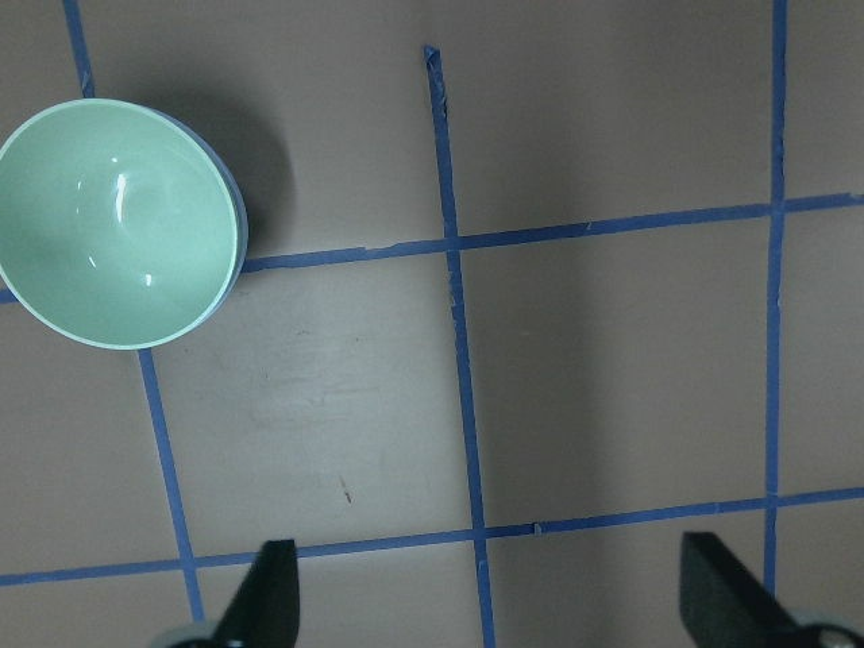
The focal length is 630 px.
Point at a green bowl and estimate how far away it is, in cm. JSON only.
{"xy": [124, 215], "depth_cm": 44.0}
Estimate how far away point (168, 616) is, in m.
0.525
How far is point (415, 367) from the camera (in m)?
0.483
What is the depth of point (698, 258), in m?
0.468
